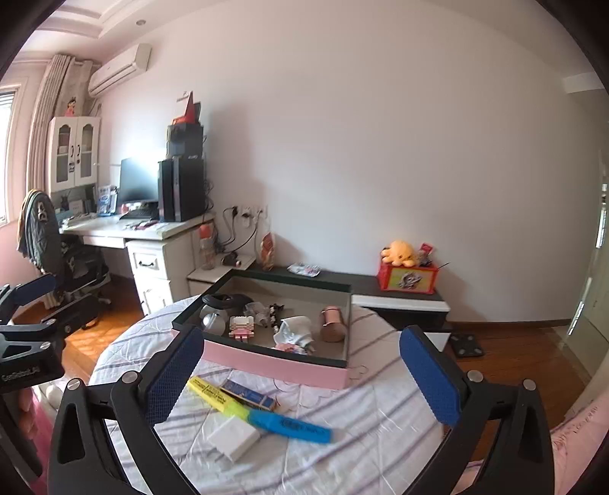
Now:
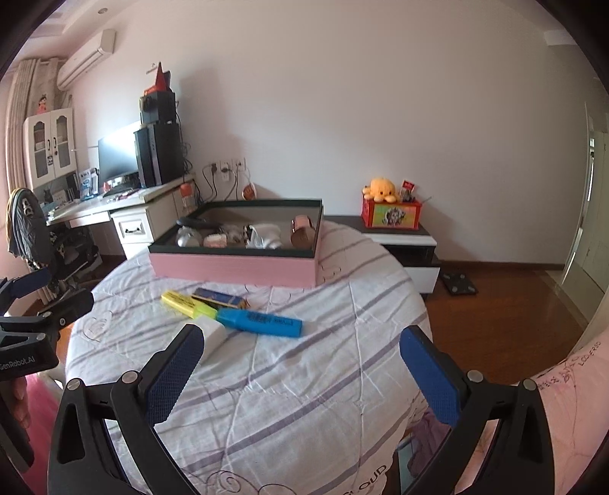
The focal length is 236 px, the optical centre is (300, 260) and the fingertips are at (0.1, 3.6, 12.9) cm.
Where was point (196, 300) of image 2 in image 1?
[226, 395]
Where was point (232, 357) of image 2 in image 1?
[265, 460]
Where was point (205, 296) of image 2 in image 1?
[235, 392]
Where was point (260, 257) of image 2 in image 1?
[291, 361]
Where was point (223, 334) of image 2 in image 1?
[255, 435]
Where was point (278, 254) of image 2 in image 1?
[309, 360]
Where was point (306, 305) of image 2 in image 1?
[335, 411]
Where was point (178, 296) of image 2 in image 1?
[206, 387]
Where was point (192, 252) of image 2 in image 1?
[219, 341]
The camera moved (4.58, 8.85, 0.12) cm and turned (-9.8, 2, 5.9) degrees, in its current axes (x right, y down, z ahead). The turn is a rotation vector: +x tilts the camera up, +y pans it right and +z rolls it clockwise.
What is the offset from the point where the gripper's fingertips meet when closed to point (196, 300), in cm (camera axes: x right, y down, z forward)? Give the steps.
Match in image 1: (226, 395)
Lens distortion: too large to triangulate
Depth ≈ 28.6 cm
Right of the camera ≈ -13.7 cm
Down from the camera ≈ 5.3 cm
From the fingertips = (right, down, depth) − fingertips = (-13.7, 5.3, 28.6) − (0.1, 3.6, 12.9) = (-13.8, 1.7, 15.7) cm
Between the fingers? no
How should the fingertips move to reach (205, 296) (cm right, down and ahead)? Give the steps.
Match in image 1: (235, 392)
Lens distortion: too large to triangulate
Depth ≈ 29.3 cm
Right of the camera ≈ -12.6 cm
Down from the camera ≈ 4.8 cm
From the fingertips = (right, down, depth) − fingertips = (-12.6, 4.8, 29.3) − (0.1, 3.6, 12.9) = (-12.7, 1.2, 16.4) cm
Between the fingers? no
